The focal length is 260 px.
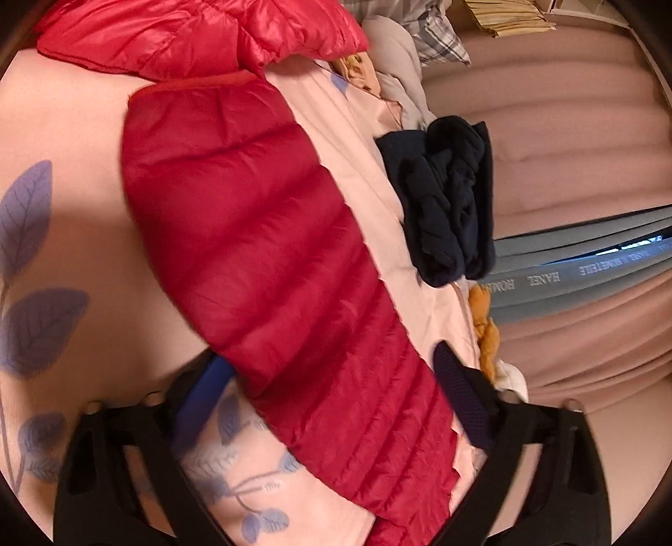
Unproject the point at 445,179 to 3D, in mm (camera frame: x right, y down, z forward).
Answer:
(204, -172, 419)

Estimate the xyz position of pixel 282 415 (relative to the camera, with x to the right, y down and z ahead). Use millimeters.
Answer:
(-23, 64, 104)

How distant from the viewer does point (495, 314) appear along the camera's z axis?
115.9cm

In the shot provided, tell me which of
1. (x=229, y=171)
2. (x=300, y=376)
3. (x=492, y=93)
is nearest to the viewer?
(x=229, y=171)

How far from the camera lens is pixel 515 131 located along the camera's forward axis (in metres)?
0.851

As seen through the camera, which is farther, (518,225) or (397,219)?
(518,225)

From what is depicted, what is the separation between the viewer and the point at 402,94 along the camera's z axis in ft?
1.416

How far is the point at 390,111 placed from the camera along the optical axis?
42.9 centimetres

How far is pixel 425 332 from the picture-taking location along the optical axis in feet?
1.276

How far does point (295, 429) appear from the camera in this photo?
105 millimetres

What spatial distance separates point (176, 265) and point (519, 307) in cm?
143.7

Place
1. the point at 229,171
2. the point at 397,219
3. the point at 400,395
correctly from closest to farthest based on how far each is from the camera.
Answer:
the point at 229,171 < the point at 400,395 < the point at 397,219

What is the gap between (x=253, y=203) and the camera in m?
0.111

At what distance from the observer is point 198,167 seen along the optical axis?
0.289ft

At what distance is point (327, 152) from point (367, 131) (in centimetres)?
17.2

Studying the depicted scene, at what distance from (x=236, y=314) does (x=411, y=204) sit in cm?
37.2

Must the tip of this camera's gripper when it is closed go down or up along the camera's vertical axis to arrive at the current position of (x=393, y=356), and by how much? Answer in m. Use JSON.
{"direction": "down", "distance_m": 0.030}

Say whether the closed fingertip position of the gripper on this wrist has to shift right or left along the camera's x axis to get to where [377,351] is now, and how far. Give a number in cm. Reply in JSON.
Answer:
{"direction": "right", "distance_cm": 3.1}

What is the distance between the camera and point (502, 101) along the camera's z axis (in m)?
0.822

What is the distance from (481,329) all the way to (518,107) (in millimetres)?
1041

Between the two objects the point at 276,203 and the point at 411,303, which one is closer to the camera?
the point at 276,203

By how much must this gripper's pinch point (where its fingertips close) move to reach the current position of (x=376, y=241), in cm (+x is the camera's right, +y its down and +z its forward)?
(4.5, -6.8, 13.3)

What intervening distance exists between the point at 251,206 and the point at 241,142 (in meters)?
0.035

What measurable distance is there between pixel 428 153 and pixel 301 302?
432 mm

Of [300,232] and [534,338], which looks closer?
[300,232]

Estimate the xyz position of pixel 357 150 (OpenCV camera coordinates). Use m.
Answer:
(0.028, -0.144, 0.277)

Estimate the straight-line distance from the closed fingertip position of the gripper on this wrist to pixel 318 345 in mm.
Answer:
11
